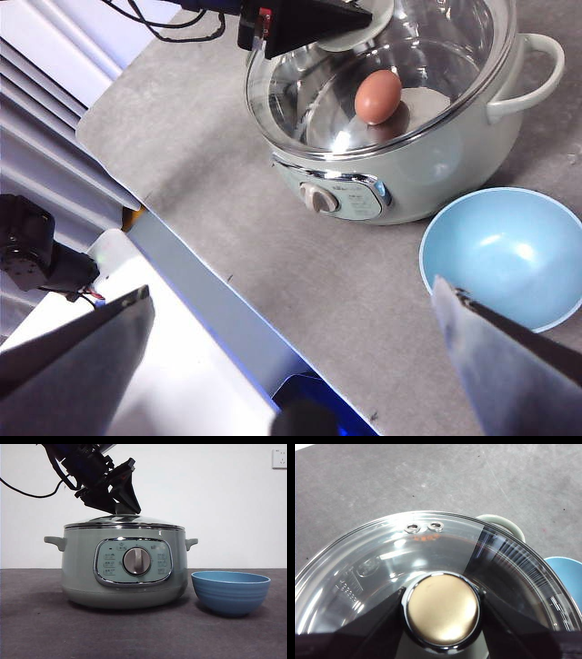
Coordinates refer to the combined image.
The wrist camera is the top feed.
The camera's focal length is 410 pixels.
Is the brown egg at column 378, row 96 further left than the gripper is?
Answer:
nope
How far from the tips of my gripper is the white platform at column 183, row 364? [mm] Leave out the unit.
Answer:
371
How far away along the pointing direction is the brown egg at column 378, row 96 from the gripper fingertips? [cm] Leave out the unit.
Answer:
29.8
